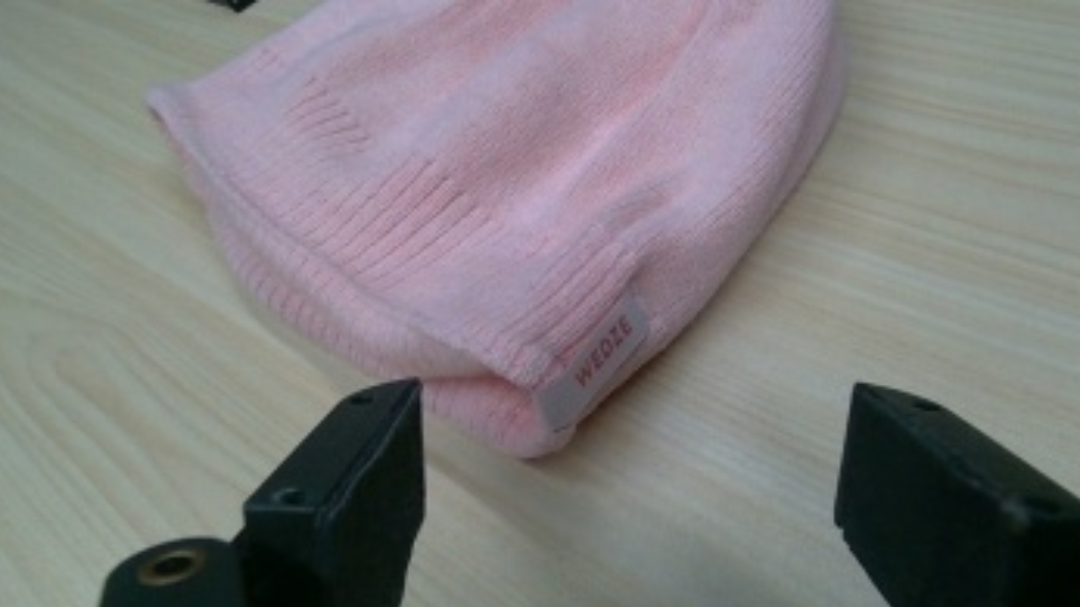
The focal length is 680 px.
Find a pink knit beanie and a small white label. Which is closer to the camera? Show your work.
Pink knit beanie: at (496, 172), depth ≈ 17.8 cm
Small white label: at (568, 393), depth ≈ 13.2 cm
Comparison: 13.2 < 17.8
Closer to the camera: small white label
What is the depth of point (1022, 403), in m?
0.14
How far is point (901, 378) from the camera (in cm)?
15.0
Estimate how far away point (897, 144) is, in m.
0.19
